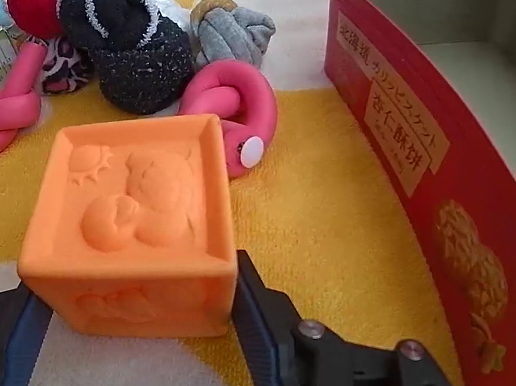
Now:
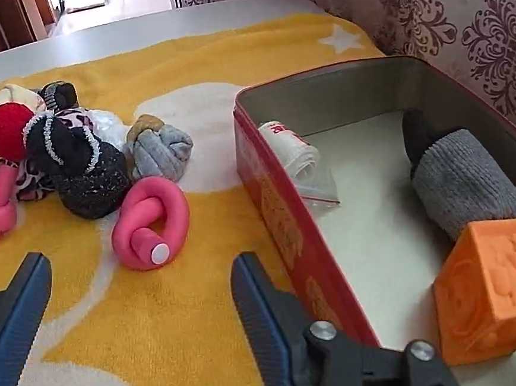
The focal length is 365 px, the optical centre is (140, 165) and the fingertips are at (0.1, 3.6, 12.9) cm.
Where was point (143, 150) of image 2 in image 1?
[213, 31]
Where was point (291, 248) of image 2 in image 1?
[416, 163]
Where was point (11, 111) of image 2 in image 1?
out of view
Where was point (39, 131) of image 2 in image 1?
out of view
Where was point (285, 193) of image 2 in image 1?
[419, 81]
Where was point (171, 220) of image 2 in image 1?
[255, 115]
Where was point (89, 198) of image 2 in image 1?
[141, 82]
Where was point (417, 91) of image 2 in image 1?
[513, 23]
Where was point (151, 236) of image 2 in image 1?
[237, 127]
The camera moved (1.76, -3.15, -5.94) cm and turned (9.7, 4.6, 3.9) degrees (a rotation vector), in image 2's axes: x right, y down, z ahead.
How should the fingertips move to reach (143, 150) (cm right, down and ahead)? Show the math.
Match in image 1: (213, 31)
Lens distortion: too large to triangulate
Depth ≈ 25.4 cm
Right of the camera = (x - centre x) * depth / focal length = (143 - 140) * 25.4 / 365 = 0.2 cm
Down from the camera = (y - centre y) * depth / focal length = (150 - 165) * 25.4 / 365 = -1.0 cm
From the fingertips = (right, down, depth) - fingertips = (0.2, -1.0, 25.4) - (0.1, 3.6, 12.9) = (0.1, -4.6, 12.5) cm
Is that point where the fingertips would close? no
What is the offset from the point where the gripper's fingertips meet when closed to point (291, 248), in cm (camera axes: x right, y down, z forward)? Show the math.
Match in image 1: (416, 163)
Lens distortion: too large to triangulate
Depth ≈ 17.4 cm
Right of the camera ≈ 7.8 cm
Down from the camera ≈ 4.3 cm
From the fingertips = (right, down, depth) - fingertips = (7.8, 4.3, 17.4) - (0.1, 3.6, 12.9) = (7.7, 0.7, 4.5) cm
Is that point where the fingertips would close? no
